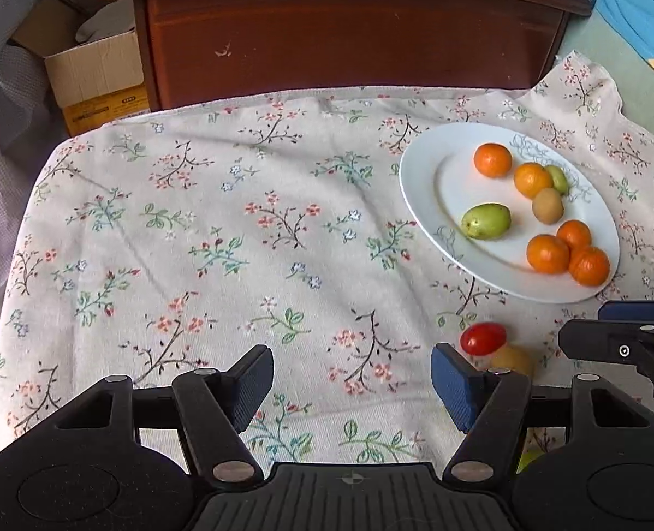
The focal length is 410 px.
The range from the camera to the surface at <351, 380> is 9 inches.
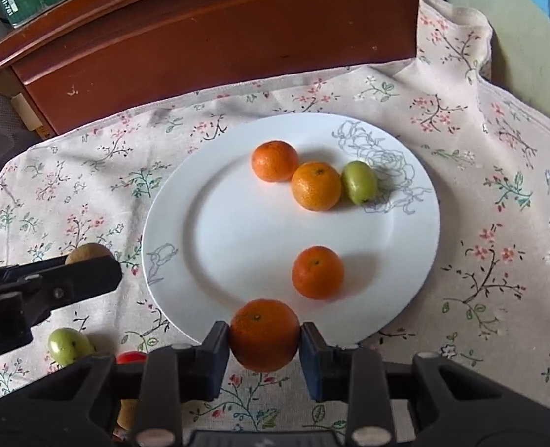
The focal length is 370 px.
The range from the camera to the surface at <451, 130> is 11 inches.
